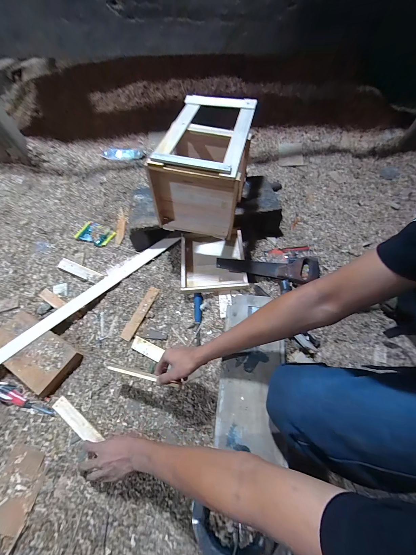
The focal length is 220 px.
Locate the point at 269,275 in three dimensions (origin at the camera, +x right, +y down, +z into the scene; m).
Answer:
(0.194, -0.006, 0.703)

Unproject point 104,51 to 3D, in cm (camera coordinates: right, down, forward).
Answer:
(-31.4, -68.8, 67.9)

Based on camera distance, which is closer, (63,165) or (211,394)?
(211,394)

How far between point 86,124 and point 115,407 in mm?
1227

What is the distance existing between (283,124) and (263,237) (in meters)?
0.684

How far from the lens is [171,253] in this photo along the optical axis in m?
0.785

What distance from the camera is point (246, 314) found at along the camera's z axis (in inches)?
20.57

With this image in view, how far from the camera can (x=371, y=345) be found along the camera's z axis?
2.122 feet

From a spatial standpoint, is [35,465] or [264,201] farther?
[264,201]

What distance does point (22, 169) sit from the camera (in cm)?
94.4

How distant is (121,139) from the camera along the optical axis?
3.411ft

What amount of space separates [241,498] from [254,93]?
56.45 inches

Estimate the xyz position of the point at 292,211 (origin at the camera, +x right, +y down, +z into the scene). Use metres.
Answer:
(0.346, -0.270, 0.913)

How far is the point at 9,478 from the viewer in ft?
1.580

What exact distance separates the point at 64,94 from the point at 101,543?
1516mm

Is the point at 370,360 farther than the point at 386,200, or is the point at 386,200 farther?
the point at 386,200

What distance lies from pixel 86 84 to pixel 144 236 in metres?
0.848

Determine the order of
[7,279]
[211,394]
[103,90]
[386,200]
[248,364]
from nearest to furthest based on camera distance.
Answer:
[248,364] → [211,394] → [7,279] → [386,200] → [103,90]

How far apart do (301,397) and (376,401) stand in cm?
10.2

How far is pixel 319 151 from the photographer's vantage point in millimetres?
1064

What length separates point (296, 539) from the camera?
195mm

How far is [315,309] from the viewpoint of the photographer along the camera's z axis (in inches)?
12.94

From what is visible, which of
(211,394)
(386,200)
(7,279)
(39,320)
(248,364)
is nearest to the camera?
(248,364)
